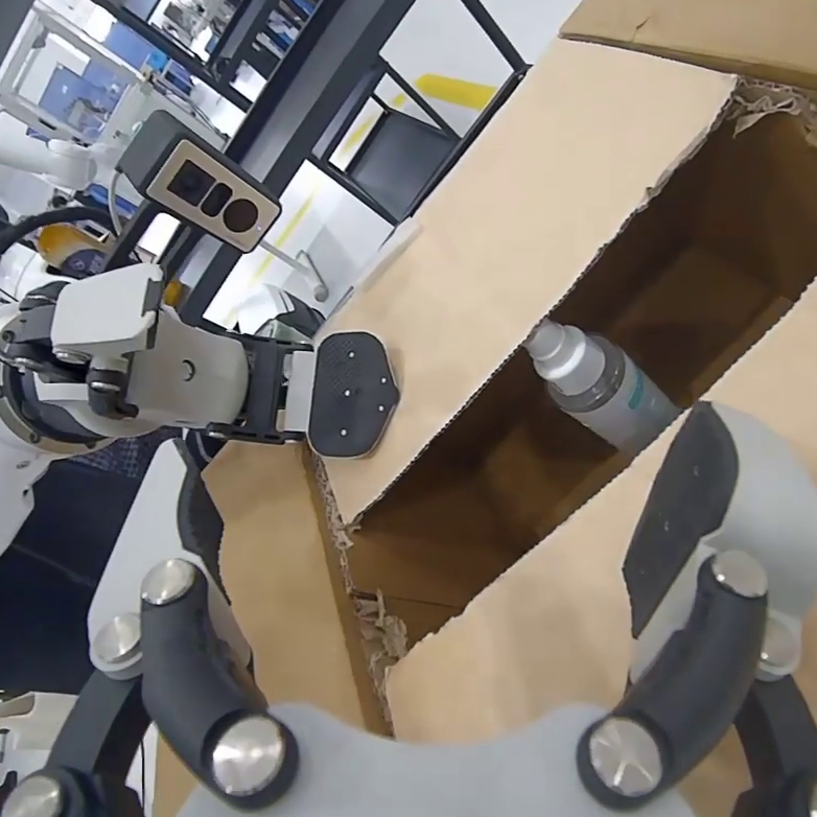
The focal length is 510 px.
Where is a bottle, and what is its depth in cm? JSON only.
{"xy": [601, 383], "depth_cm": 21.7}
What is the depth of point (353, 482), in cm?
22.9
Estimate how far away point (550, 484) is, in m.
0.329
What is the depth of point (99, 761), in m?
0.065
